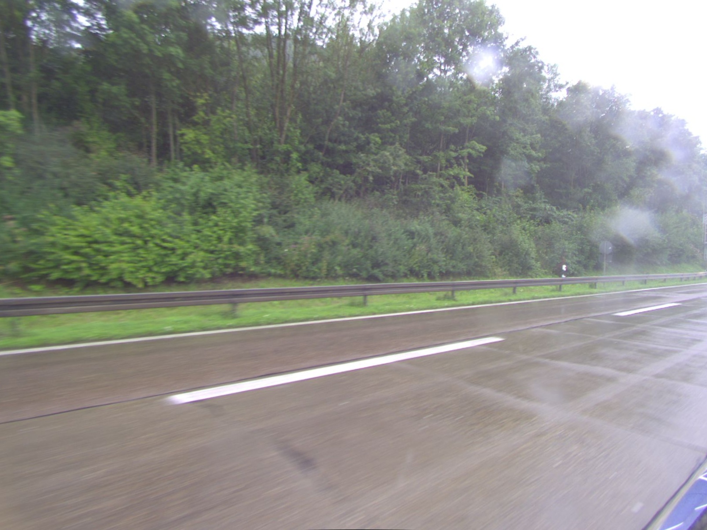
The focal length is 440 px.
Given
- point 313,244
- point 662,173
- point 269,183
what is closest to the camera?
point 313,244

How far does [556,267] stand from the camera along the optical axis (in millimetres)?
29808

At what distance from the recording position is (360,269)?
1871 cm

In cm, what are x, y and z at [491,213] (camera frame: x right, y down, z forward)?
(853, -308, 2691)

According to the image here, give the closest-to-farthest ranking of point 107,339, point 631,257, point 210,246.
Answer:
point 107,339 → point 210,246 → point 631,257

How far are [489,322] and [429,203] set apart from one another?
16.5 m

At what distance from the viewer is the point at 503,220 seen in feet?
102

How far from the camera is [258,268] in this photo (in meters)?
15.8

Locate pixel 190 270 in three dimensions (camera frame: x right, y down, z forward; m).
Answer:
(-5.18, 0.18, 14.05)

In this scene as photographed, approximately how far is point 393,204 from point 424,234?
168 inches

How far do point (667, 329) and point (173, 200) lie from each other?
1428 centimetres

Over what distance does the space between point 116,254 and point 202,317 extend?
459 cm

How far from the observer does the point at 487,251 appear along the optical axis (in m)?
23.8

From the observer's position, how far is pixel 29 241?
11.6m

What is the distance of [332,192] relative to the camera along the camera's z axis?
23.8m

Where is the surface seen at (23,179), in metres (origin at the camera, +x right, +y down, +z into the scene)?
(-9.36, -2.34, 12.60)

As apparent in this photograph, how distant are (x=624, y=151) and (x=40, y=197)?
213 feet

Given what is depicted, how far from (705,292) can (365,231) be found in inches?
657

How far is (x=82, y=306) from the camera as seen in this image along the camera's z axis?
824 cm

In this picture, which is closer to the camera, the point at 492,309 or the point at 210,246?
the point at 492,309

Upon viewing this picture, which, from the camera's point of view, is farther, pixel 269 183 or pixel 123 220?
pixel 269 183

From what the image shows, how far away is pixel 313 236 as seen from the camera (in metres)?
17.8

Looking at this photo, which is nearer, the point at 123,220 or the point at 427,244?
the point at 123,220
